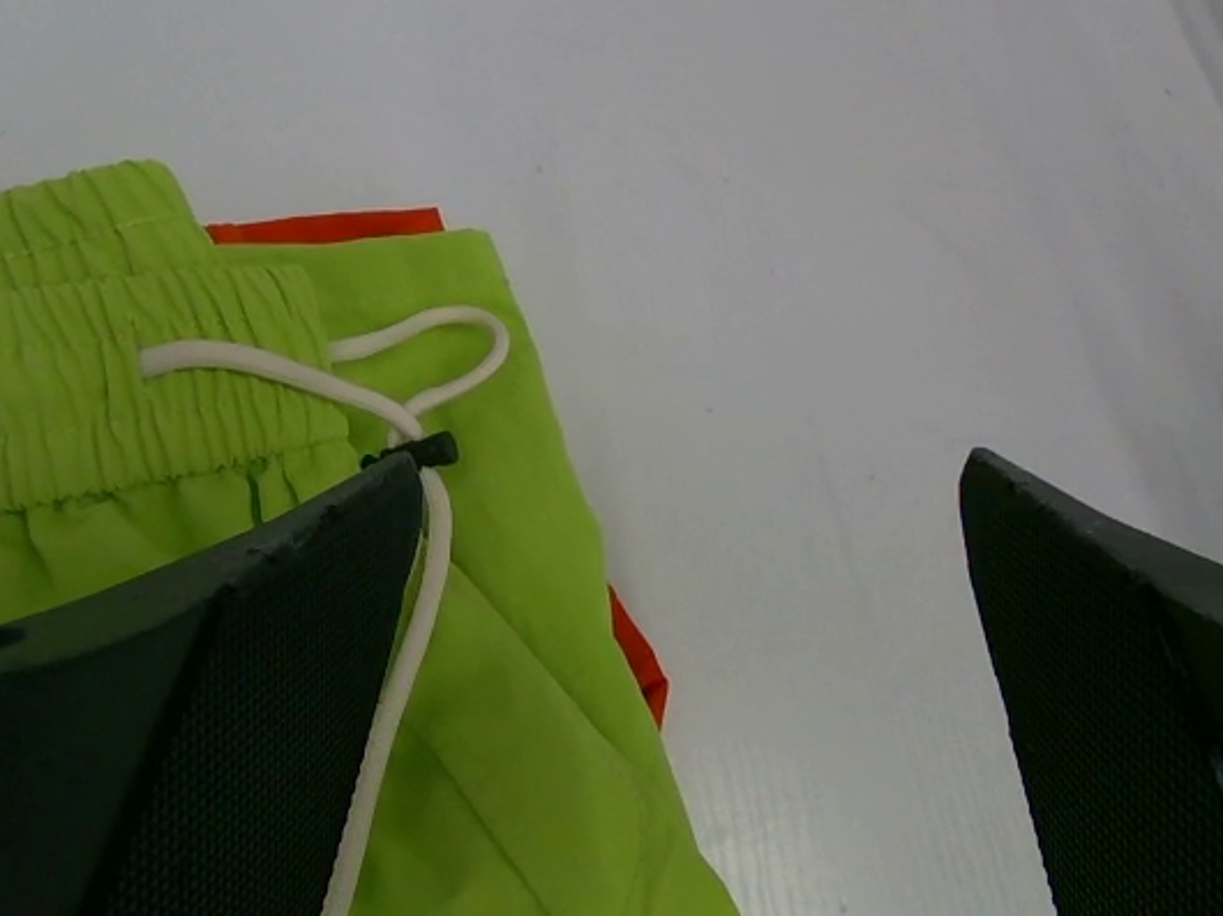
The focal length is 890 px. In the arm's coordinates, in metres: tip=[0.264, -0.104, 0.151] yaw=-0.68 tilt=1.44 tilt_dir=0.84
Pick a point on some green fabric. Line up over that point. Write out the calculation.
Green fabric: at (529, 794)
Going straight down, the gripper lands at: (556, 622)
Offset right in the picture ~ -0.006 m
Offset up in the picture ~ -0.042 m
Picture right, in the arm's axes = (cos(yaw), sin(yaw)) = (cos(-0.68), sin(-0.68)) = (0.778, -0.629)
Picture up, in the arm's axes = (-sin(yaw), cos(yaw)) = (0.629, 0.778)
Move = offset right * picture right + offset up * picture up = -0.006 * (0.778, -0.629) + (-0.042) * (0.629, 0.778) = (-0.031, -0.029) m
Target = tip + move = (0.264, -0.104) + (-0.031, -0.029) = (0.233, -0.133) m
Distance to move = sqrt((-0.031)**2 + (-0.029)**2) = 0.042 m
Already lined up (within 0.02 m)? 0.042 >= 0.02, so no
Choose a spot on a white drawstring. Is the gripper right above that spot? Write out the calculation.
White drawstring: at (194, 351)
Going straight down, the gripper lands at: (556, 622)
Offset right in the picture ~ -0.093 m
Offset up in the picture ~ 0.044 m
Picture right, in the arm's axes = (cos(yaw), sin(yaw)) = (cos(-0.68), sin(-0.68)) = (0.778, -0.629)
Picture up, in the arm's axes = (-sin(yaw), cos(yaw)) = (0.629, 0.778)
Move = offset right * picture right + offset up * picture up = -0.093 * (0.778, -0.629) + 0.044 * (0.629, 0.778) = (-0.045, 0.093) m
Target = tip + move = (0.264, -0.104) + (-0.045, 0.093) = (0.219, -0.011) m
Distance to move = sqrt((-0.045)**2 + 0.093**2) = 0.103 m
Lined up (within 0.02 m)? 0.103 >= 0.02, so no
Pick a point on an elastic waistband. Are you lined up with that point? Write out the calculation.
Elastic waistband: at (56, 414)
Going straight down, the gripper lands at: (556, 622)
Offset right in the picture ~ -0.115 m
Offset up in the picture ~ 0.026 m
Picture right, in the arm's axes = (cos(yaw), sin(yaw)) = (cos(-0.68), sin(-0.68)) = (0.778, -0.629)
Picture up, in the arm's axes = (-sin(yaw), cos(yaw)) = (0.629, 0.778)
Move = offset right * picture right + offset up * picture up = -0.115 * (0.778, -0.629) + 0.026 * (0.629, 0.778) = (-0.073, 0.093) m
Target = tip + move = (0.264, -0.104) + (-0.073, 0.093) = (0.191, -0.011) m
Distance to move = sqrt((-0.073)**2 + 0.093**2) = 0.118 m
Lined up (within 0.02 m)? 0.118 >= 0.02, so no
